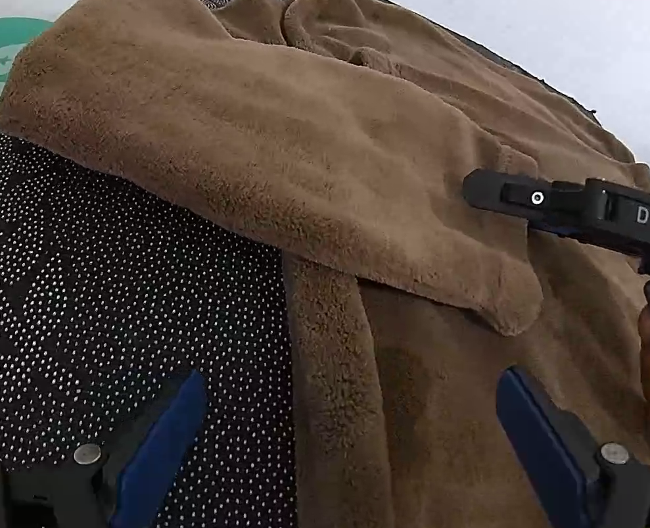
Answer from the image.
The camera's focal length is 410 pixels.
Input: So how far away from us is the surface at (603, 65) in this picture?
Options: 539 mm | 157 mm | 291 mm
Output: 539 mm
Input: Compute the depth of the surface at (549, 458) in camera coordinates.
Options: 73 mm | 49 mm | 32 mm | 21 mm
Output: 73 mm
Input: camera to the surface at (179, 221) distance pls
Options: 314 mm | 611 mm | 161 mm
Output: 161 mm
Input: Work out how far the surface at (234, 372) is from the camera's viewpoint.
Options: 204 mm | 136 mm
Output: 136 mm
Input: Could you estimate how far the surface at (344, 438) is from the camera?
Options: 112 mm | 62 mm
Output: 112 mm
